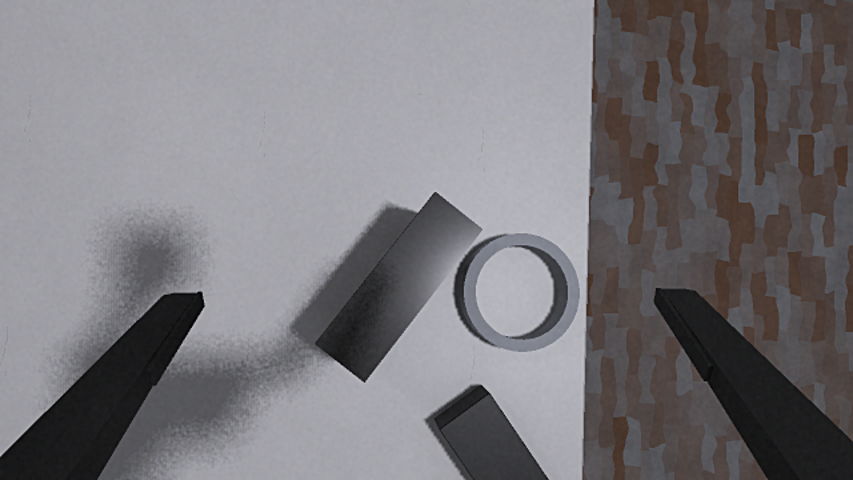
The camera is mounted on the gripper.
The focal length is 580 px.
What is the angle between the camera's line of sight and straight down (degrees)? 7
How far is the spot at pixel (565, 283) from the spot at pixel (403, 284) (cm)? 16.7
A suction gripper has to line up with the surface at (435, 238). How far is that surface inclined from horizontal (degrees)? 0
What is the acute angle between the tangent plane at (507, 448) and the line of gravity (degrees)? 90
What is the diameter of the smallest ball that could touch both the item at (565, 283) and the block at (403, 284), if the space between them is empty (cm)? 1.7
